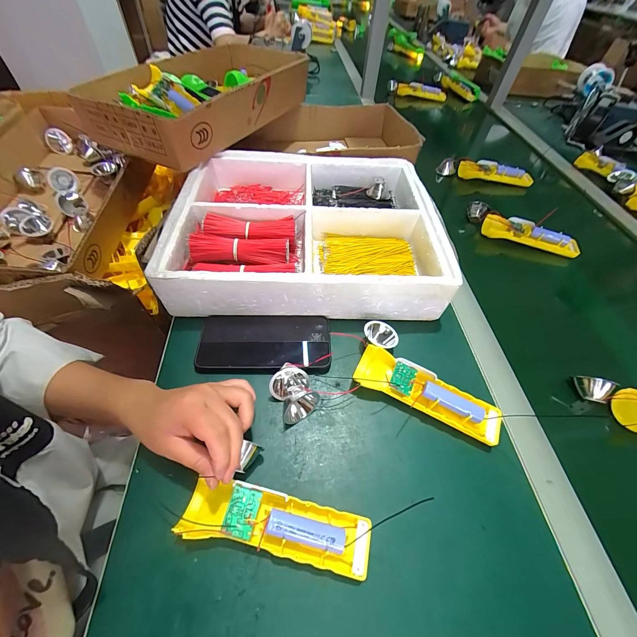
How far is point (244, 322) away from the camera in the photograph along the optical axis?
1.269 ft

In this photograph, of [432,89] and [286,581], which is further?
[432,89]

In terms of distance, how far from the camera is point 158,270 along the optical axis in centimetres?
33.8

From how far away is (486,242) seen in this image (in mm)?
551

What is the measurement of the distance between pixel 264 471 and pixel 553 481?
296 millimetres

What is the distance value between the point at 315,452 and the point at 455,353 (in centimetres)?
22.7

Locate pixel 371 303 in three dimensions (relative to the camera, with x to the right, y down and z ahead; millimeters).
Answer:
(69, -20, 377)

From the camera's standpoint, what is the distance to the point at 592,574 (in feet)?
0.835

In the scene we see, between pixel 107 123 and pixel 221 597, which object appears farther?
pixel 107 123

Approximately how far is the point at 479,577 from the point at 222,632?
0.218m

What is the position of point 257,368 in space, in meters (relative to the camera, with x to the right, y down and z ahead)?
(-0.074, 0.061, 0.349)

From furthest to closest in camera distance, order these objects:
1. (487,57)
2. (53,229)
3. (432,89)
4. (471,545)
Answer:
(487,57) → (432,89) → (53,229) → (471,545)

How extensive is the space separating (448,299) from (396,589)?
303 millimetres

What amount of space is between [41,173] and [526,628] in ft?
2.874

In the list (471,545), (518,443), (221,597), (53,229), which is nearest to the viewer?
(221,597)

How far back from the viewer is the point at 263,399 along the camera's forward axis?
0.336 m

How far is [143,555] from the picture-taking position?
247mm

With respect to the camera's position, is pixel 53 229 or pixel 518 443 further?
pixel 53 229

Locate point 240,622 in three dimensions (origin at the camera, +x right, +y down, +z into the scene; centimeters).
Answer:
(-6.2, 24.0, 22.8)

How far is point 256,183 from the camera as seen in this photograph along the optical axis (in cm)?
53.5

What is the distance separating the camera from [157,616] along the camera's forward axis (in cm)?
22.6

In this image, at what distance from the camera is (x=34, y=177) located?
505 mm

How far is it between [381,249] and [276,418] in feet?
0.920
